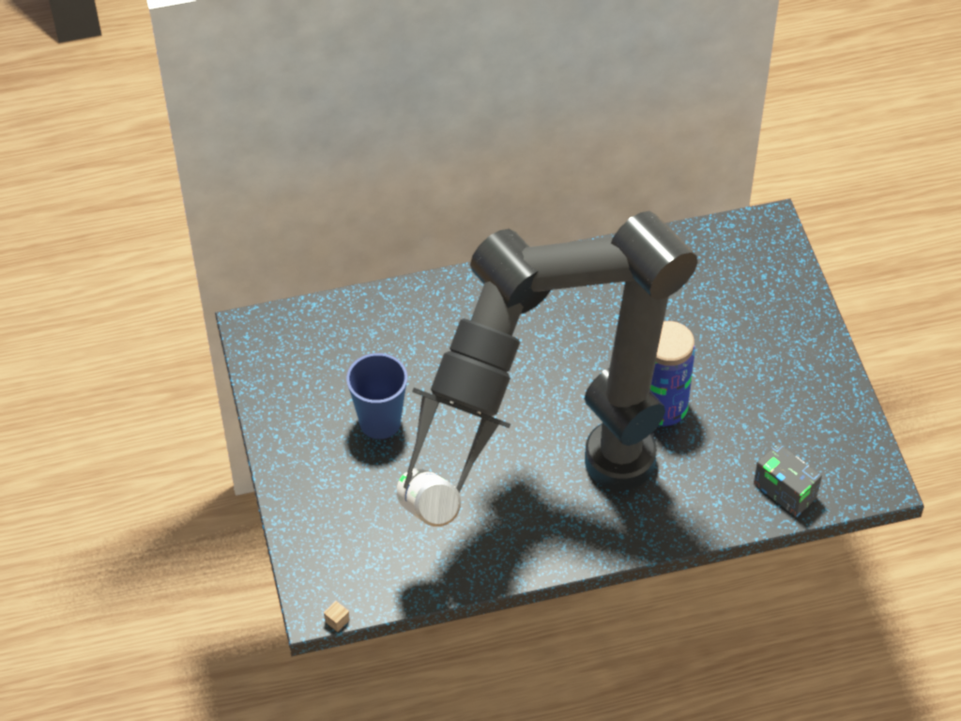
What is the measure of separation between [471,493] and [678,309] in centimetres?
39.6

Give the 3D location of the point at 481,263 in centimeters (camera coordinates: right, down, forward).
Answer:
(0.2, -11.1, 252.0)

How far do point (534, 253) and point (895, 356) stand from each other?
1.375m

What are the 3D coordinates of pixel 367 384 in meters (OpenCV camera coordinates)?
(-0.143, 0.030, 2.789)

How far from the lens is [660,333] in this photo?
2.552 meters

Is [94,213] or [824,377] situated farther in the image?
[94,213]

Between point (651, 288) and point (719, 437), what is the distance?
420 mm

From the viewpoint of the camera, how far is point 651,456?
2.738m

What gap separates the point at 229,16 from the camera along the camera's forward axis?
2.714 meters

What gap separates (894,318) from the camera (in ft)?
12.335

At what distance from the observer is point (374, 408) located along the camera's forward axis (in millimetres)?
2728

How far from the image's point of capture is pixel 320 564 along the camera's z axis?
2.690 meters

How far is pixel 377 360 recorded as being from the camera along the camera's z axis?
276.3 centimetres

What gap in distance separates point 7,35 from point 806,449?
2.034 meters

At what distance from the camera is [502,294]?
8.218ft

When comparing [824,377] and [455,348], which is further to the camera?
[824,377]

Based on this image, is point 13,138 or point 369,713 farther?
point 13,138

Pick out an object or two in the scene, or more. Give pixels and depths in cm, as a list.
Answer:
- box (787,479): 269.9 cm
- jar (674,371): 270.6 cm
